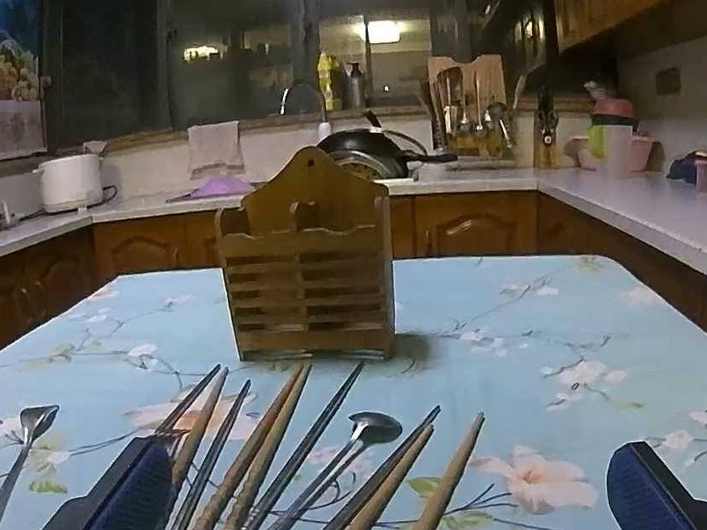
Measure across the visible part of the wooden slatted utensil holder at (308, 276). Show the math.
Real span ≈ 15.2 cm
Opposite edges: (218, 256), (392, 250)
Span in the image = √((392 - 218)² + (256 - 250)²) = 174 px
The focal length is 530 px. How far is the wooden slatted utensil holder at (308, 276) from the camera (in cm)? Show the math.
Depth = focal length × real span / span in the image = 530 × 15.2 / 174 = 46.3 cm
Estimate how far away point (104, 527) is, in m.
0.07
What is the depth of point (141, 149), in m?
2.03
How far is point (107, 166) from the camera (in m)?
2.04
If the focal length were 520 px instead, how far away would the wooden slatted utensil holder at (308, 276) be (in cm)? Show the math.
Depth = focal length × real span / span in the image = 520 × 15.2 / 174 = 45.4 cm
